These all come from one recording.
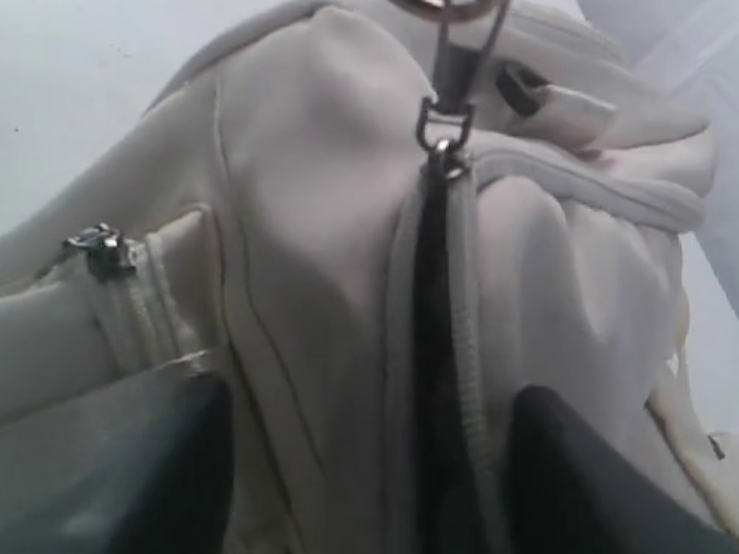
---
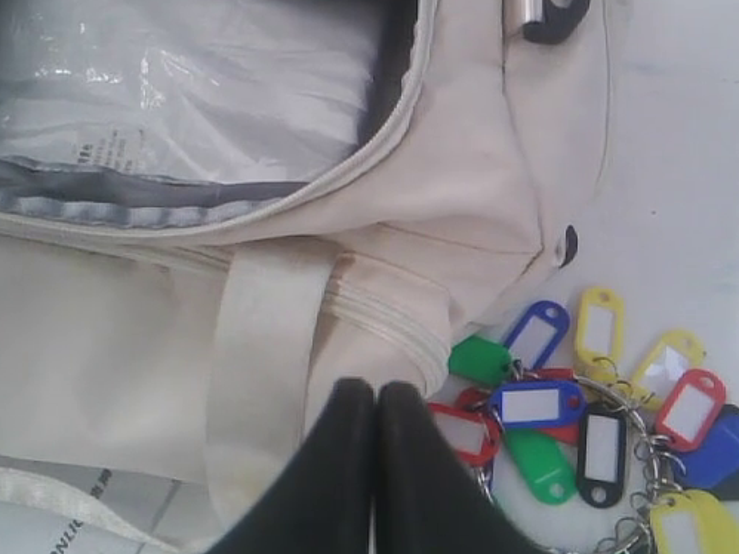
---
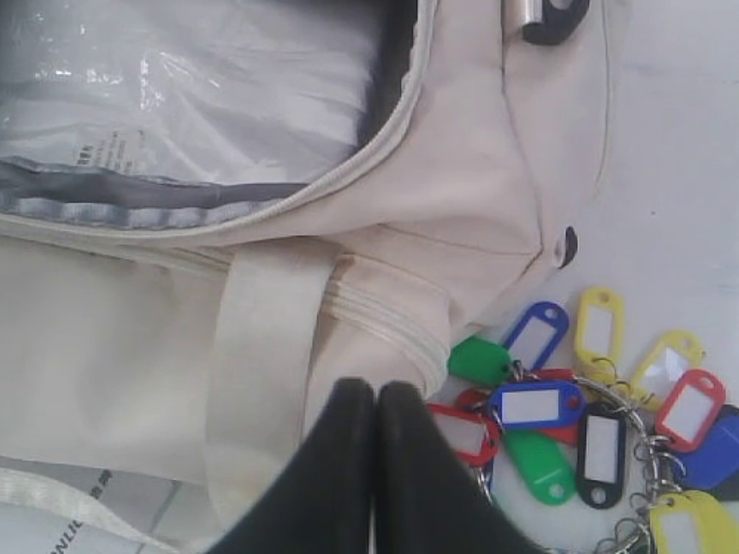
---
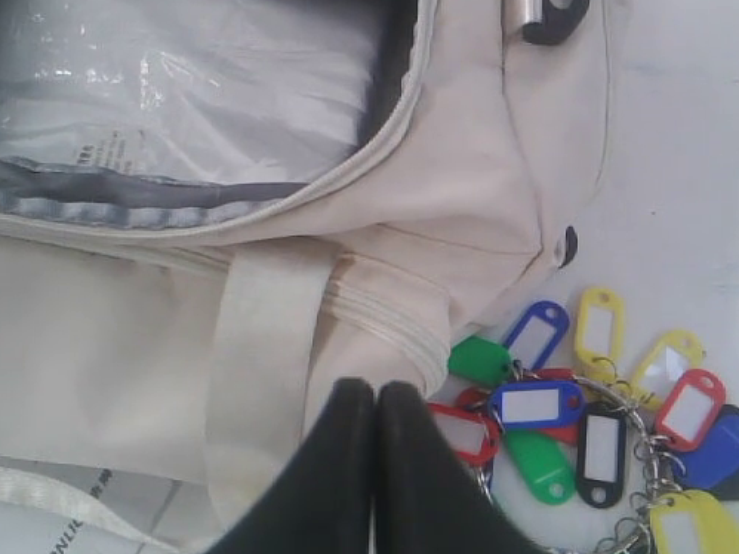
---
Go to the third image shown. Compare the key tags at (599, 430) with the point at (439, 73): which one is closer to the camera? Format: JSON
{"value": "point at (439, 73)"}
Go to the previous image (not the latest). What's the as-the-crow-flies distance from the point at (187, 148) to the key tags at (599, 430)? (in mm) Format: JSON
{"value_mm": 240}
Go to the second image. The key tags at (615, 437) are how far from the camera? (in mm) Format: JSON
{"value_mm": 349}
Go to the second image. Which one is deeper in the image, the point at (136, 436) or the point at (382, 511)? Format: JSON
{"value": "point at (136, 436)"}
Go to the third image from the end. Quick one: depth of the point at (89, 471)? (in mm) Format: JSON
{"value_mm": 349}
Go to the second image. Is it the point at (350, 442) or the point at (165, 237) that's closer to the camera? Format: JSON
{"value": "point at (350, 442)"}
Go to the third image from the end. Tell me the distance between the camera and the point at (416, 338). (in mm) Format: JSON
{"value_mm": 258}
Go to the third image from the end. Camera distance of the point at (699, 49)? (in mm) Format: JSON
{"value_mm": 459}
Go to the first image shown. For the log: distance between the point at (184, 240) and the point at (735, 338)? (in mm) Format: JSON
{"value_mm": 569}
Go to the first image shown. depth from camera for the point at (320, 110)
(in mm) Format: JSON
{"value_mm": 152}
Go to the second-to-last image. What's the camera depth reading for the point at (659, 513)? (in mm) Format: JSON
{"value_mm": 327}
